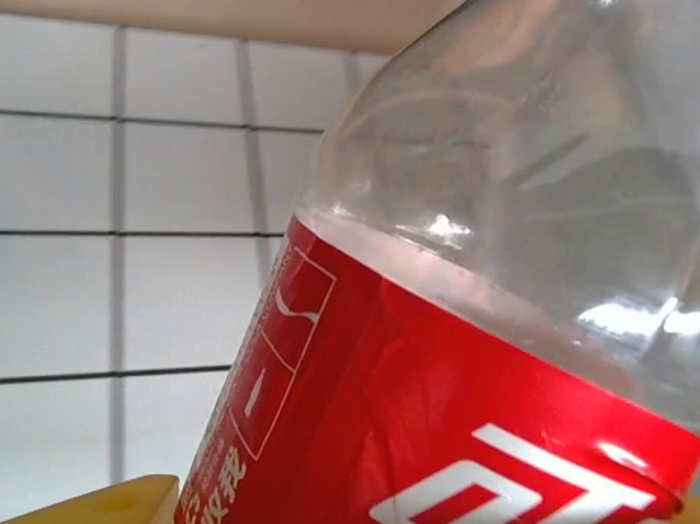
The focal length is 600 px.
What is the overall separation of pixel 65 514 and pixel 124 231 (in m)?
0.361

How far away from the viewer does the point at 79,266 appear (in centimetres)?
38.9

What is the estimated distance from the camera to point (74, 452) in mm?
335

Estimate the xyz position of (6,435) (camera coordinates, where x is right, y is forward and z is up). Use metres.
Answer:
(-0.192, 0.330, -0.097)

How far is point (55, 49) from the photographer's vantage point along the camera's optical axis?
0.466m

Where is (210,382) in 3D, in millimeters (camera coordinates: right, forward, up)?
(-88, 376, -77)

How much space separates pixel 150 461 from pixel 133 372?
56 mm

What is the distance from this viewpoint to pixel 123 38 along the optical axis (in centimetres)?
49.0

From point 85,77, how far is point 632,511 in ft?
1.621

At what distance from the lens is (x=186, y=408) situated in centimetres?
36.5

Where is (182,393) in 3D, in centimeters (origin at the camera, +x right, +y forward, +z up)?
(-10.4, 36.8, -8.2)

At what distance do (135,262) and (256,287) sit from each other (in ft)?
0.270

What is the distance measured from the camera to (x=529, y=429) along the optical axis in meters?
0.055

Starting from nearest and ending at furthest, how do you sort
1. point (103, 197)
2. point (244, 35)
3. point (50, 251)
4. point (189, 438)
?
point (189, 438), point (50, 251), point (103, 197), point (244, 35)

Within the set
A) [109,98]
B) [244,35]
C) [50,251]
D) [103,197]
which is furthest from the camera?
[244,35]

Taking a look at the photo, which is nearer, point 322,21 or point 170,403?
point 170,403

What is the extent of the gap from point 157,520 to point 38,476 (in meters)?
0.303

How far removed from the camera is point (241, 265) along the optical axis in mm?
423

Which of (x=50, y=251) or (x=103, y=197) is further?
(x=103, y=197)

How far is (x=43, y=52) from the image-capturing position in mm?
461

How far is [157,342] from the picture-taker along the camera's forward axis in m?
0.380

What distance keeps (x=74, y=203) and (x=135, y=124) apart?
8.2 cm

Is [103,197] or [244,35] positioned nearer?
[103,197]
